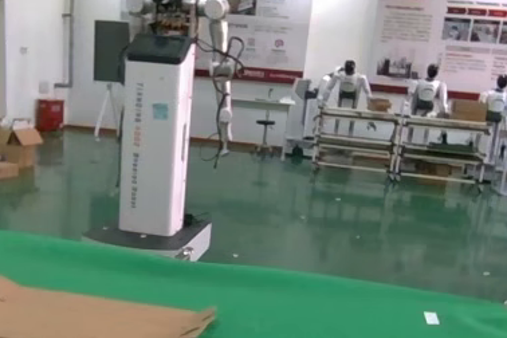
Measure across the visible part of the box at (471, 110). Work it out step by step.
Actual span ~ 34.9 cm
Opposite edges: (452, 108), (486, 112)
Span in pixels = sqrt((486 - 452)**2 + (112 - 108)**2) = 34 px
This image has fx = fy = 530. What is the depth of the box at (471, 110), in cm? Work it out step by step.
Distance from the camera = focal length * actual span / span in pixels = 530 * 34.9 / 34 = 544.0 cm
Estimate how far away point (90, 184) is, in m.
4.665
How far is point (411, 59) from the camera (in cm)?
606.2
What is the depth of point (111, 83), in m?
6.642
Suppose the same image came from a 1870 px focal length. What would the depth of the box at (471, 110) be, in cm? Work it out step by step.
Distance from the camera = focal length * actual span / span in pixels = 1870 * 34.9 / 34 = 1919.5 cm
